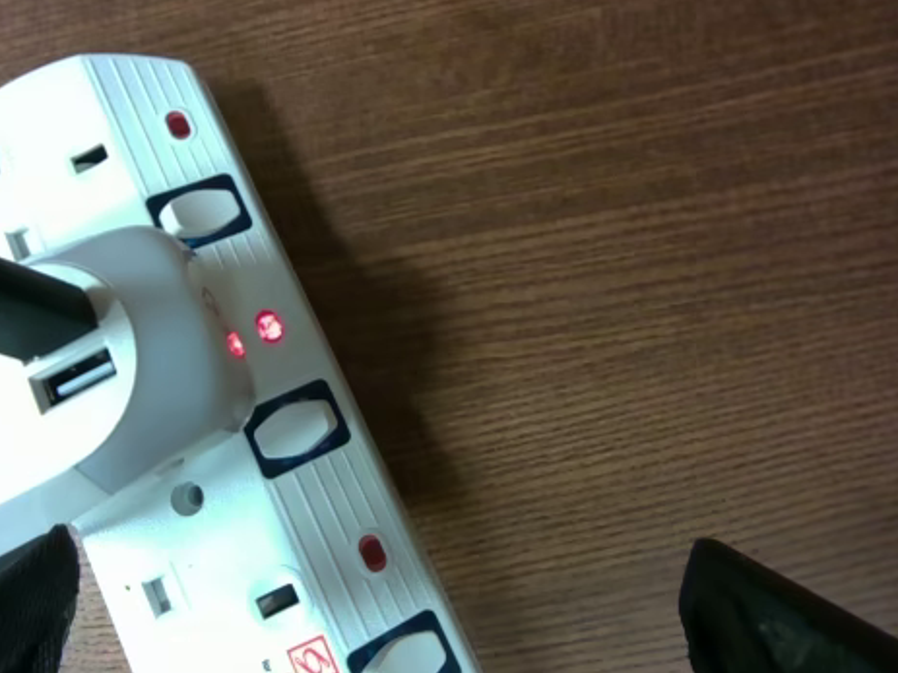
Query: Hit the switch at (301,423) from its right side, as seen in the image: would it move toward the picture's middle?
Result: no
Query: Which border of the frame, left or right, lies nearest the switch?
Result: left
